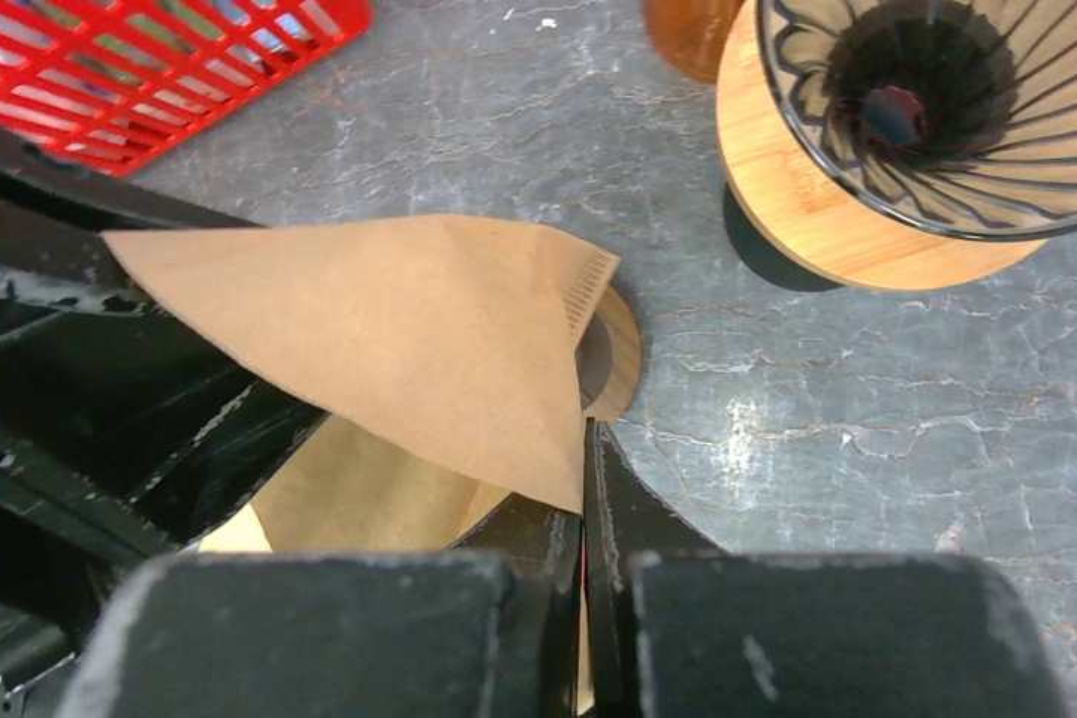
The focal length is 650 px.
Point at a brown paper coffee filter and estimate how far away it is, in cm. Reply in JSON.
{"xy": [407, 320], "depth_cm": 11.3}
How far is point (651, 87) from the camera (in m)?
0.348
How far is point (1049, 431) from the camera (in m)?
0.327
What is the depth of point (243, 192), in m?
0.377
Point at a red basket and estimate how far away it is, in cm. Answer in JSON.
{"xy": [103, 75], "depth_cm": 29.2}
